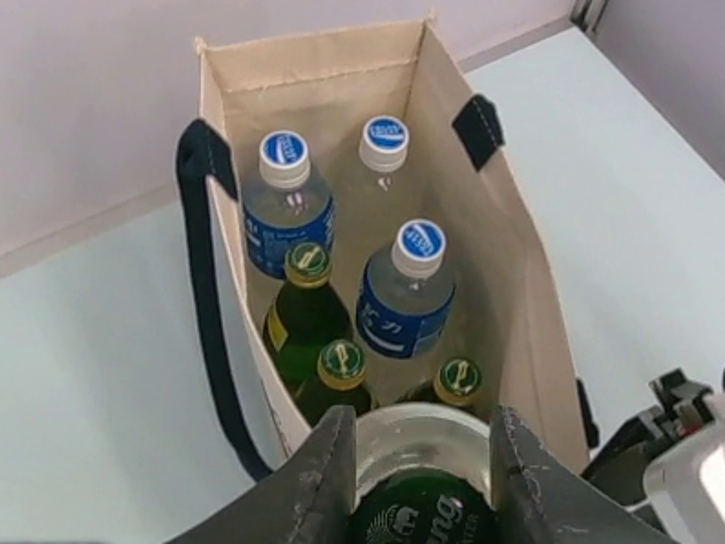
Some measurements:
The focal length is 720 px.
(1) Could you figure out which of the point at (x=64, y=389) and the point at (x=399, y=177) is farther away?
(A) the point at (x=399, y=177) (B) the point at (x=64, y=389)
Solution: B
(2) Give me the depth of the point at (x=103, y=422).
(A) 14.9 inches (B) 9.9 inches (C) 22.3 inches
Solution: C
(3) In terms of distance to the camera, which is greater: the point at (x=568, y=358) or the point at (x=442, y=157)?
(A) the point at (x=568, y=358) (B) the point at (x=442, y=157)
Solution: B
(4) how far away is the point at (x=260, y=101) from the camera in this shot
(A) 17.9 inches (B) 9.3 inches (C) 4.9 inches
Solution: A
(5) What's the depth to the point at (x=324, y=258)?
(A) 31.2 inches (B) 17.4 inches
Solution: B
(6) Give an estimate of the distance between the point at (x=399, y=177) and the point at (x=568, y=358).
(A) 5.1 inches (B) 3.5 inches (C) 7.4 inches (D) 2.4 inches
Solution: C
